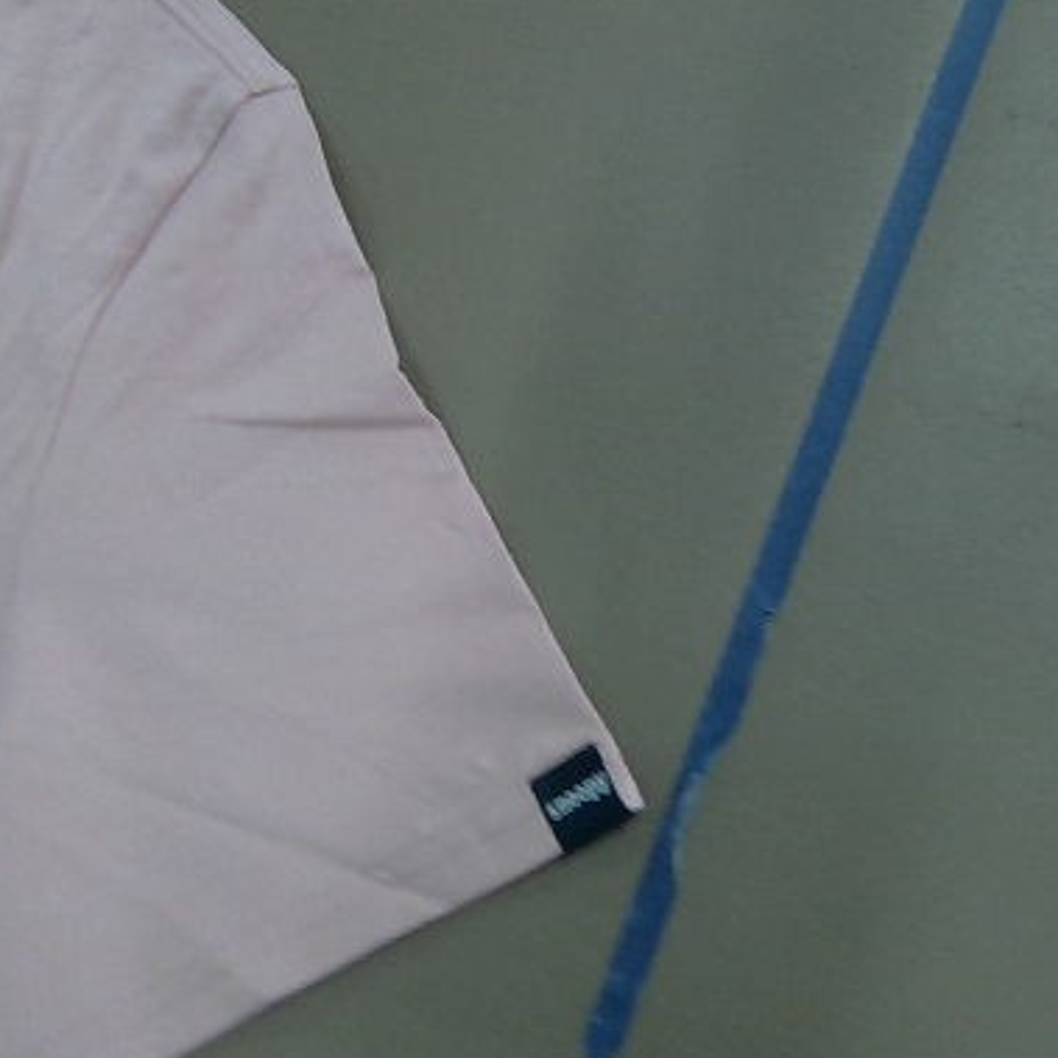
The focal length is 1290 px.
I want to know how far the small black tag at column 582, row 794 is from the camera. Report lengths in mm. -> 321 mm.
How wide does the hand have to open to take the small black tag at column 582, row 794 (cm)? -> Best guess: 1.9 cm.
